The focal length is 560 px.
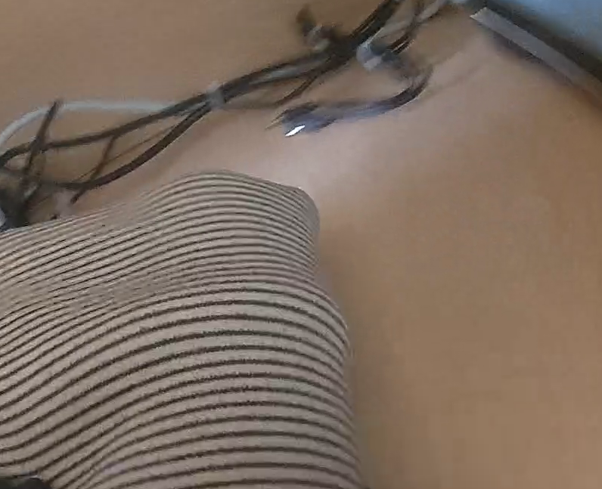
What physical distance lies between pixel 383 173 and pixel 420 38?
0.503 feet

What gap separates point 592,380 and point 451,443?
5.1cm

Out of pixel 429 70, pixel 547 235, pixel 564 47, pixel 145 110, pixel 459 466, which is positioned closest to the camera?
pixel 459 466

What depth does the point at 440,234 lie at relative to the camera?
242 mm

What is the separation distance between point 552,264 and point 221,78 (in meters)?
0.30

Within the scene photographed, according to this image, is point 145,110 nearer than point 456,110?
No

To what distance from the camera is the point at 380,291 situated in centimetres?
23.2

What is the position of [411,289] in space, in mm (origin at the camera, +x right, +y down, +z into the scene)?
(43, 16, 227)

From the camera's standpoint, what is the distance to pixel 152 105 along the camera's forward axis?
417 mm

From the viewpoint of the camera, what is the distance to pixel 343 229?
271 millimetres

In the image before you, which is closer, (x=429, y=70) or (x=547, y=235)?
(x=547, y=235)

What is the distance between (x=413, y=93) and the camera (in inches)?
13.39

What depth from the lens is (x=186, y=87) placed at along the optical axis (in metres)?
0.43

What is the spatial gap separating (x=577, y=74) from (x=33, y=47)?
0.36m

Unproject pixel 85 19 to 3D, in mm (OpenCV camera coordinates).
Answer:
(-148, -173, 390)

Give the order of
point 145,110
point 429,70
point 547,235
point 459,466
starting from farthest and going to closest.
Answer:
point 145,110, point 429,70, point 547,235, point 459,466

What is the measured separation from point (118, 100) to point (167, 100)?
0.04m

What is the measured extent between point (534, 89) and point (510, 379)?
0.19 metres

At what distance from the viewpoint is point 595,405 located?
6.24 inches

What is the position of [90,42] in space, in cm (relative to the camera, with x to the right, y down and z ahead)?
(-14.8, -15.7, 40.1)

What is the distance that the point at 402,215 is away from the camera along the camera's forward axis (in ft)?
0.86

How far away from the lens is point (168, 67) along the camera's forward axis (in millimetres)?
423

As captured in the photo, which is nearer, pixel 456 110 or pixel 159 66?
pixel 456 110
